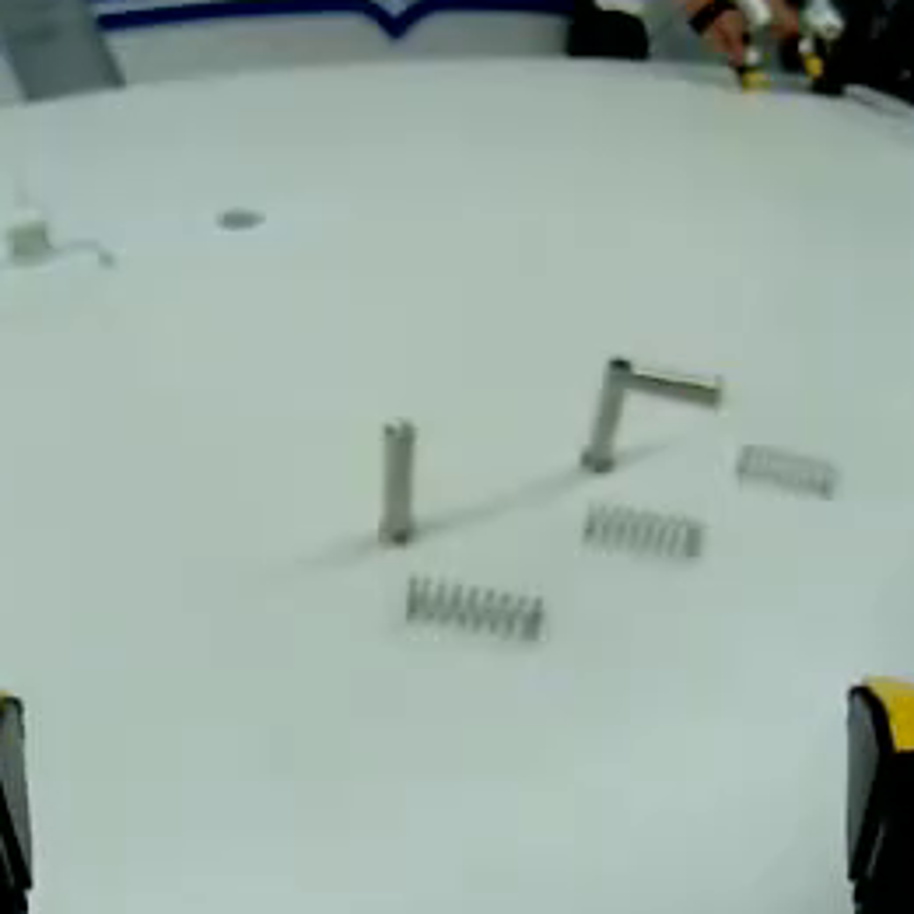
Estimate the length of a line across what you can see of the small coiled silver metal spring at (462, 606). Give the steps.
True span ≈ 5.3 cm
Edges: (406, 597), (541, 621)
Apparent span = √((541 - 406)² + (621 - 597)²) = 137 px
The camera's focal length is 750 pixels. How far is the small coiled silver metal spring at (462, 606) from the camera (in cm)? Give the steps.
Distance from the camera = focal length × true span / apparent span = 750 × 5.3 / 137 = 29.0 cm
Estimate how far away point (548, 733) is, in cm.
23.0
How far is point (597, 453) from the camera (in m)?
0.343
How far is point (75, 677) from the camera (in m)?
0.232
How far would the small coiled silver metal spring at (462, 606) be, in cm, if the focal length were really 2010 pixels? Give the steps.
Distance from the camera = focal length × true span / apparent span = 2010 × 5.3 / 137 = 77.8 cm
